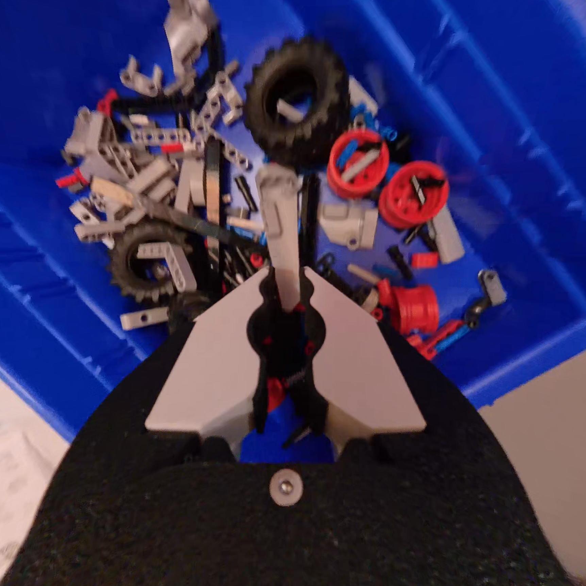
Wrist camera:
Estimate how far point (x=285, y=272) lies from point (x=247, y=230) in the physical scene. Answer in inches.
Roughly 1.7 inches
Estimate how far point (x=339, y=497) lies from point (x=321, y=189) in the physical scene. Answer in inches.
Roughly 6.3 inches
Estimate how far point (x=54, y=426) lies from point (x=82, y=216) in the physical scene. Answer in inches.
Roughly 5.3 inches
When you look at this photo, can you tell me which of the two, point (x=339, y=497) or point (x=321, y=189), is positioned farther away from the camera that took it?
Point (x=321, y=189)
